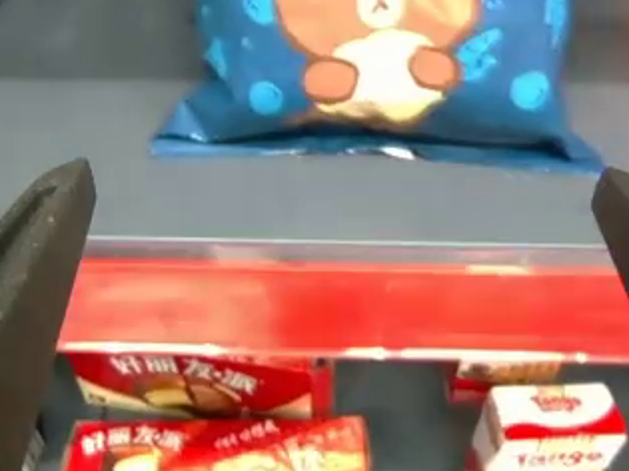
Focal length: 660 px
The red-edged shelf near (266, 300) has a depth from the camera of 0.267 m.
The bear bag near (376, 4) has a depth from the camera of 0.251 m.
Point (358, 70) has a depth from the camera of 0.262 m.
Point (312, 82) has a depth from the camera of 0.266 m.
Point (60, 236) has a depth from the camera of 0.105 m.
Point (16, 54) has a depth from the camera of 0.375 m.
